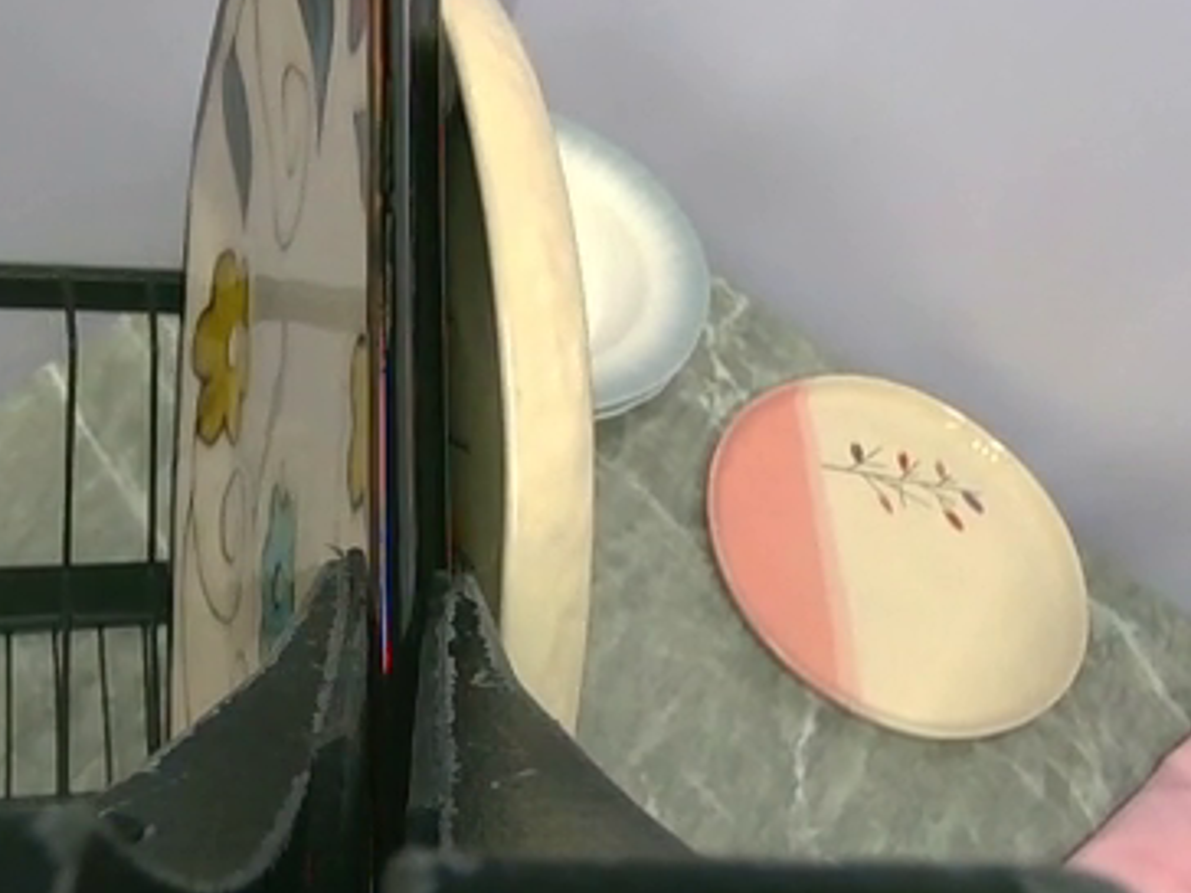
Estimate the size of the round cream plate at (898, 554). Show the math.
Actual size ~ 21.1 cm
Edges: (746, 408), (1047, 708)
Apparent size = sqrt((1047 - 746)**2 + (708 - 408)**2) = 425 px
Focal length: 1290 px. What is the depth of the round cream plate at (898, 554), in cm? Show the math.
Depth = focal length * actual size / apparent size = 1290 * 21.1 / 425 = 64.0 cm
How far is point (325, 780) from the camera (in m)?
0.09
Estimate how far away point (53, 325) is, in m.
0.61
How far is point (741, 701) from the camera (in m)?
0.60
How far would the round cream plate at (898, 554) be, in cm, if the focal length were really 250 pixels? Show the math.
Depth = focal length * actual size / apparent size = 250 * 21.1 / 425 = 12.4 cm
